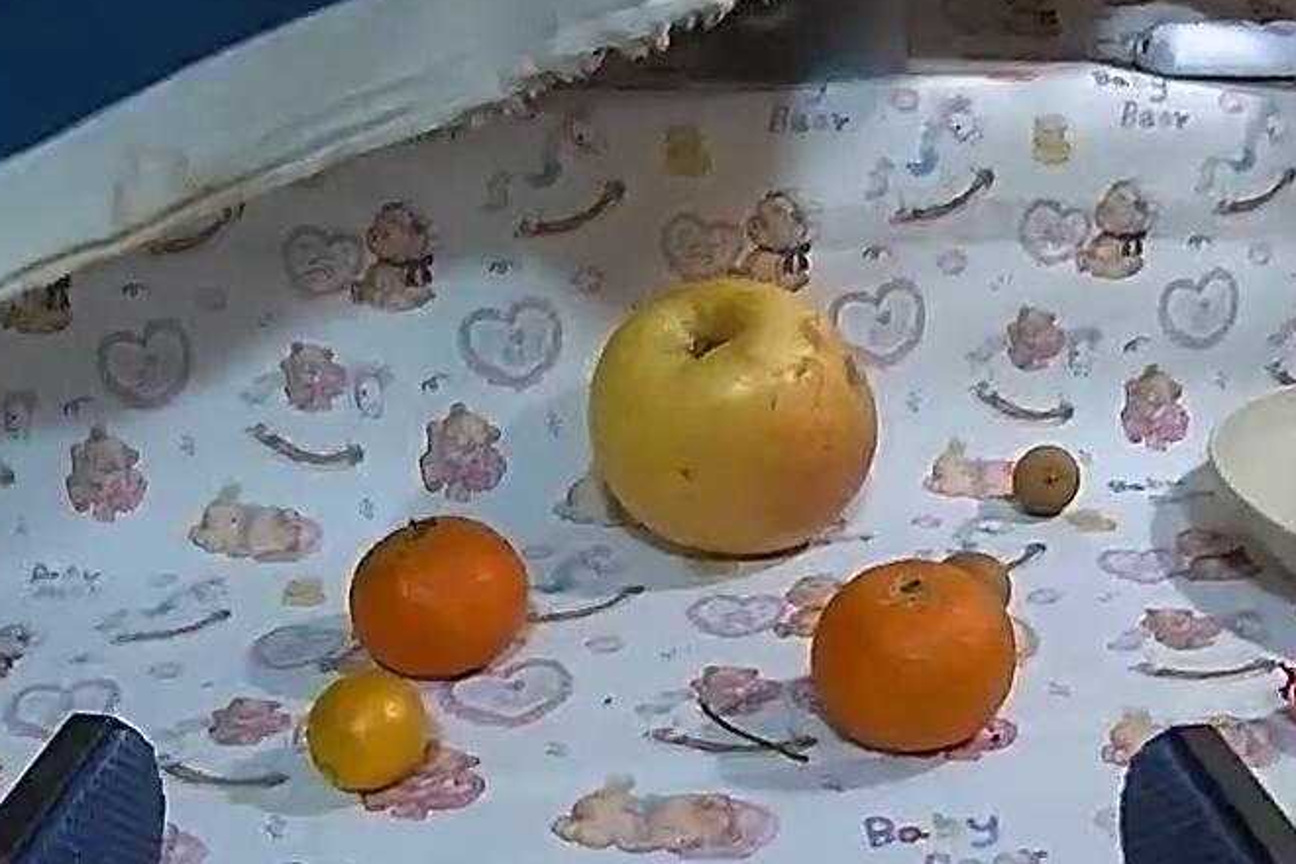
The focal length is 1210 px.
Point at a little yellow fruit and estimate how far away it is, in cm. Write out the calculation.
Position in the image: (370, 727)
Edges: (325, 687), (410, 772)
Size in the image = √((410 - 325)² + (772 - 687)²) = 120 px
Physical size ≈ 2.8 cm
Depth = focal length × physical size / size in the image = 1210 × 2.8 / 120 = 28.2 cm
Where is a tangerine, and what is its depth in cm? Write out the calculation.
Position in the image: (916, 656)
Edges: (811, 656), (1016, 656)
Size in the image = 1016 - 811 = 205 px
Physical size ≈ 4.8 cm
Depth = focal length × physical size / size in the image = 1210 × 4.8 / 205 = 28.3 cm
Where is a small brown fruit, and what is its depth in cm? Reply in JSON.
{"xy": [1047, 480], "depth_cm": 39.4}
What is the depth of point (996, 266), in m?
0.428
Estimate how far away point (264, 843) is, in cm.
25.8
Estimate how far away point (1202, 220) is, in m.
0.424
